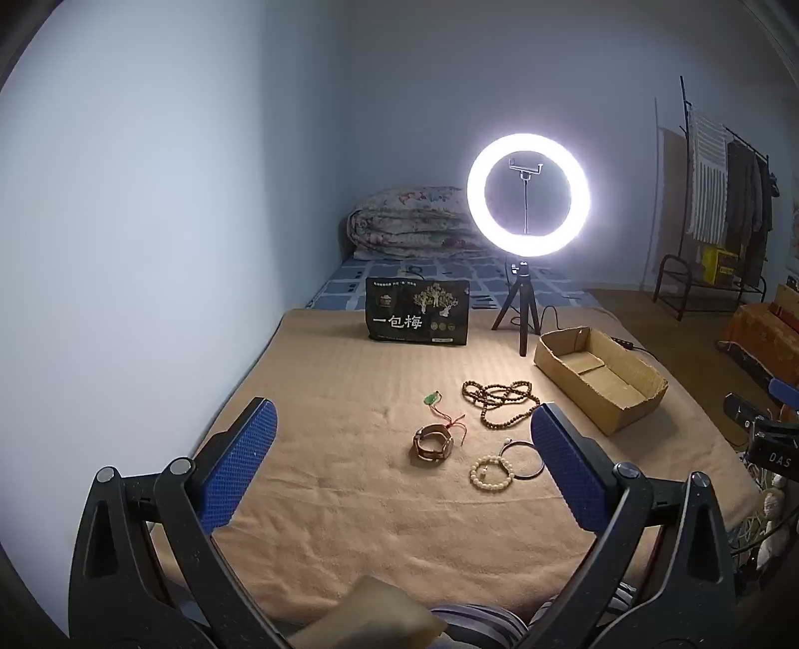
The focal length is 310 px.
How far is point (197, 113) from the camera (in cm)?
36.6
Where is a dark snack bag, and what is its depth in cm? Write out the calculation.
Pixel: (417, 317)
Endpoints: (364, 310), (468, 313)
Apparent span = sqrt((468 - 364)^2 + (313 - 310)^2) = 104 px
Physical span ≈ 23.6 cm
Distance = focal length * physical span / apparent span = 310 * 23.6 / 104 = 70.3 cm
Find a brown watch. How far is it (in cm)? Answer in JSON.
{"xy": [433, 442], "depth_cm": 43.6}
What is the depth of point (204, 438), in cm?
43.8
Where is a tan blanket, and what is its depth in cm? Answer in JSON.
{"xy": [350, 499], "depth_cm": 34.5}
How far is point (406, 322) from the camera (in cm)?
70.1
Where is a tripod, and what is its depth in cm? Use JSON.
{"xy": [524, 287], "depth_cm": 64.7}
